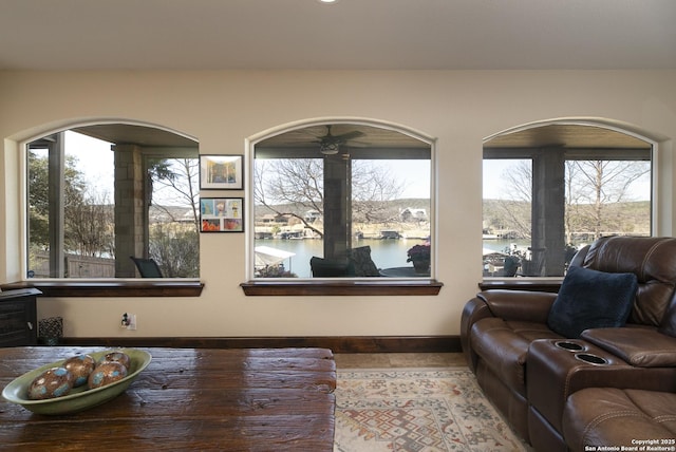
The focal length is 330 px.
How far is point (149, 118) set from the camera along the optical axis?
312cm

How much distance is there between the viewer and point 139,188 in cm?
335

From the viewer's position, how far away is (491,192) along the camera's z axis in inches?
131

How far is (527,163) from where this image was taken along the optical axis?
337cm

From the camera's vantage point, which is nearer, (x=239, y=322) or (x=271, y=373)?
(x=271, y=373)

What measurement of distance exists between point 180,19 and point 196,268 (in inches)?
84.7

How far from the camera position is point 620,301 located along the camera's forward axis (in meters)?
1.99

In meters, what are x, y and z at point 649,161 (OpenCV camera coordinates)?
(3.14, -0.66, 3.31)

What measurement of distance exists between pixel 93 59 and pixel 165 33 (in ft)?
3.03

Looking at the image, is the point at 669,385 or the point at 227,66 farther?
the point at 227,66

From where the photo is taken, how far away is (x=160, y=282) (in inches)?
127

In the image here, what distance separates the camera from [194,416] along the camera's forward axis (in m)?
1.09

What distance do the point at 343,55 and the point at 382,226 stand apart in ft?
5.29

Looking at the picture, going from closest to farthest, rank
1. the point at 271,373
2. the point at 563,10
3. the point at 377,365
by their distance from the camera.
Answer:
the point at 271,373 → the point at 563,10 → the point at 377,365

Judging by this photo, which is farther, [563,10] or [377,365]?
[377,365]

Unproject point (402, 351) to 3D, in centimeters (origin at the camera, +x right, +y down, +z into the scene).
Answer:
(62, 119, 313)

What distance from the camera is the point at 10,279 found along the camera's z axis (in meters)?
3.16

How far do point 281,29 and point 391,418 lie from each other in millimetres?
2785

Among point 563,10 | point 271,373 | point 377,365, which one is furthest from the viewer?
point 377,365

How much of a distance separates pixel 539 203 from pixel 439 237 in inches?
45.6

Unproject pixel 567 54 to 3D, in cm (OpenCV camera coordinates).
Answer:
(194, -145, 277)

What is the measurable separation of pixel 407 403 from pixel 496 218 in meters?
2.06

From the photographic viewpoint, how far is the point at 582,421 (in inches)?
49.6
